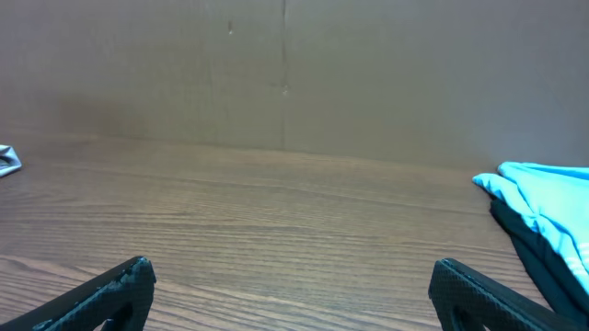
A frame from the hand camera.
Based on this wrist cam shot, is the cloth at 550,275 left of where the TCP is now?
No

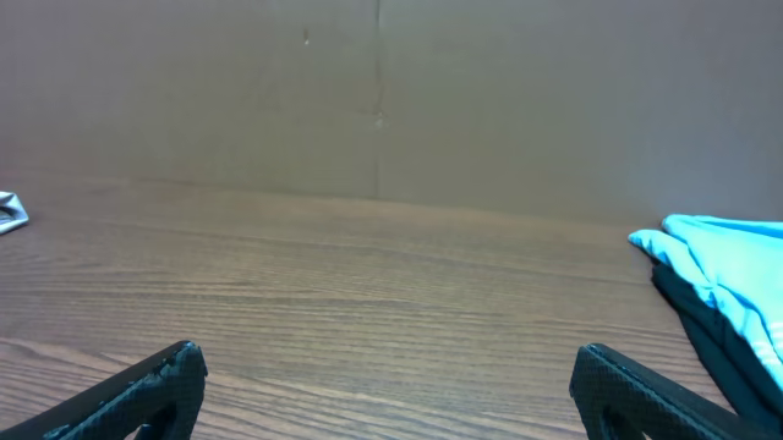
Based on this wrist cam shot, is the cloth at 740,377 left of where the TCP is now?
No

